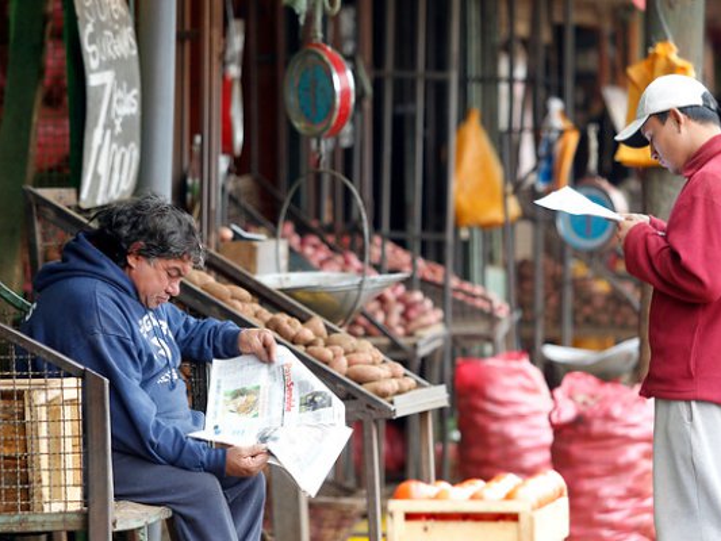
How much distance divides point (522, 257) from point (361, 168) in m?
7.04

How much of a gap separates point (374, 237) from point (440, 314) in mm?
2501

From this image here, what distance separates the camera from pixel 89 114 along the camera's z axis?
11063mm

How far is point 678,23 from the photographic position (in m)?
14.4

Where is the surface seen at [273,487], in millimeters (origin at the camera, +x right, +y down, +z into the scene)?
(-299, 750, 10779)

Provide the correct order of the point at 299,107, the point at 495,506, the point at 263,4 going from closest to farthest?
the point at 495,506
the point at 299,107
the point at 263,4

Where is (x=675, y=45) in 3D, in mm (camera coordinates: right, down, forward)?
(1447, -1034, 14332)

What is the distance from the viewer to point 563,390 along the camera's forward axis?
13452mm

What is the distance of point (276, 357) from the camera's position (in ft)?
32.3

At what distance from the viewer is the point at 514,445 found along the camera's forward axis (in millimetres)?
15584

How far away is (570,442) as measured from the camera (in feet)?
43.2

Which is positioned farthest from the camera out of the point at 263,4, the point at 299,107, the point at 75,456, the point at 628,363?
the point at 263,4

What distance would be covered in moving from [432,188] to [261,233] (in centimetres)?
405

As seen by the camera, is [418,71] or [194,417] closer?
[194,417]

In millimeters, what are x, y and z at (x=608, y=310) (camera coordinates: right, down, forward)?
(1855, 299, 23390)

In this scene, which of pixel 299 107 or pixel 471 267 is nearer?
pixel 299 107

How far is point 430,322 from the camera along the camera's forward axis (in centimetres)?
1672

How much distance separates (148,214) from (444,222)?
1244 centimetres

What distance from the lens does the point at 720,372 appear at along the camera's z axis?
31.2 ft

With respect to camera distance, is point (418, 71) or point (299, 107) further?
point (418, 71)

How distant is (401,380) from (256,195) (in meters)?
8.61

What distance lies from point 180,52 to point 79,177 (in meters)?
2.87

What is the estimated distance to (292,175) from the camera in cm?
2165
